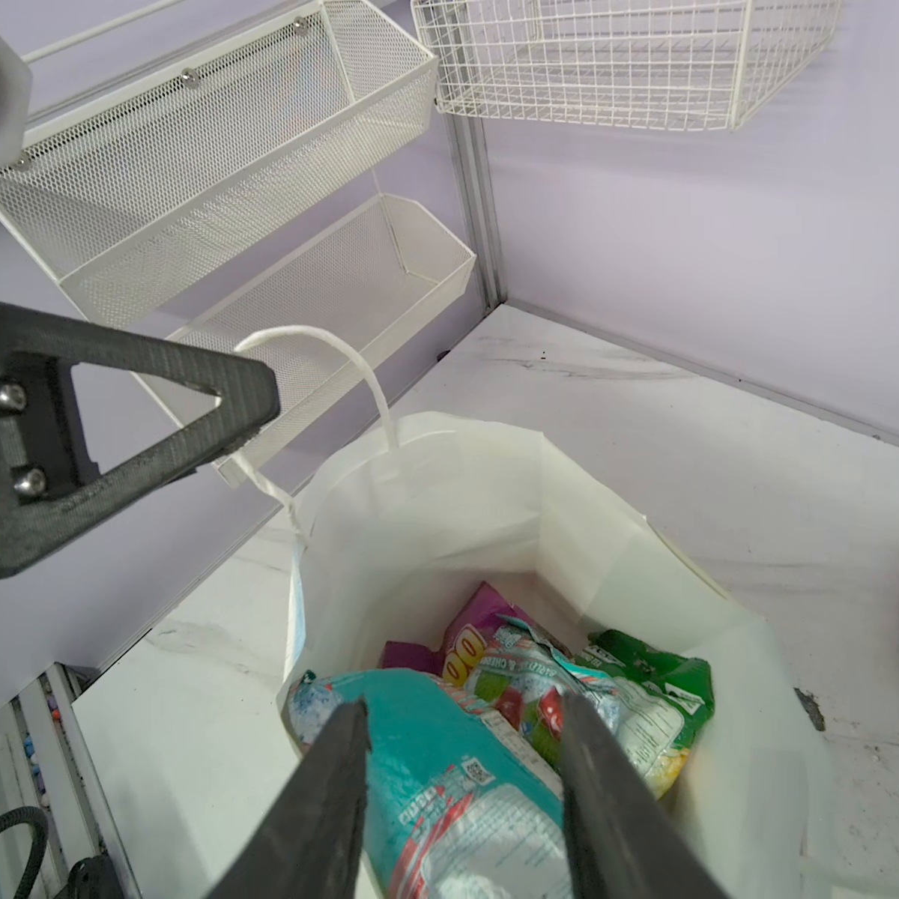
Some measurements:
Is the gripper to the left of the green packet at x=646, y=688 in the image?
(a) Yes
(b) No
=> (a)
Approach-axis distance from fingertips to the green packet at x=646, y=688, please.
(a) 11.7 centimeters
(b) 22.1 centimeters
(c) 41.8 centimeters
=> (a)
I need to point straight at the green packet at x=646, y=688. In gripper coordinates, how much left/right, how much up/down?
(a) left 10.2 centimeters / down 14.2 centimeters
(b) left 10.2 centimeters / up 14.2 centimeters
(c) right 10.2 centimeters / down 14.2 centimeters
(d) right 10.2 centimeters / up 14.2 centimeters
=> (c)
